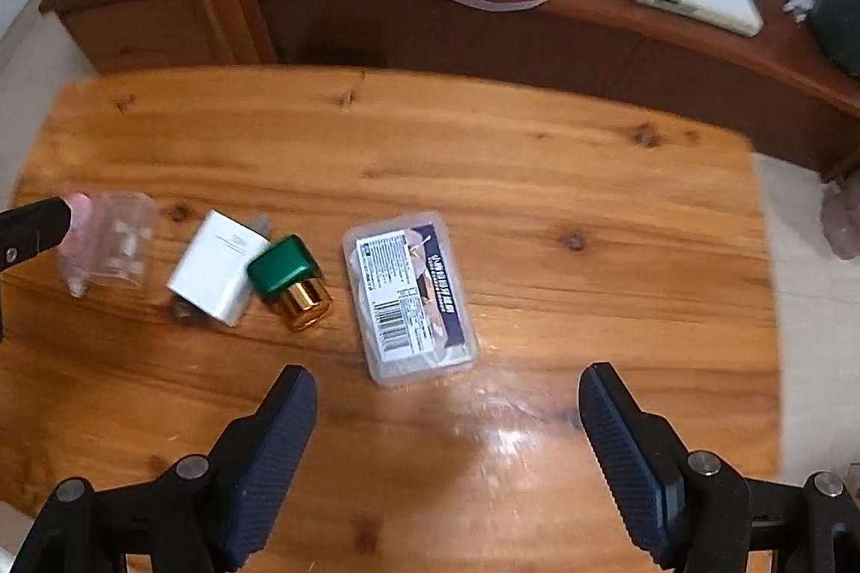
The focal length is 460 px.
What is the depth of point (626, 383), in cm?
25.9
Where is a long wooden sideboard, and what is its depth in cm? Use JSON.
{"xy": [517, 35], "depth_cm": 87.0}
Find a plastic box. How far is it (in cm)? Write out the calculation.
Pixel: (409, 306)
Opposite edges: (389, 220), (427, 376)
Size in pixels = sqrt((427 - 389)^2 + (376 - 220)^2) = 161 px
Real size: about 8.5 cm
Depth = focal length * real size / size in pixels = 460 * 8.5 / 161 = 24.3 cm
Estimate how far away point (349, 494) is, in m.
0.227
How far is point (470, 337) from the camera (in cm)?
23.0
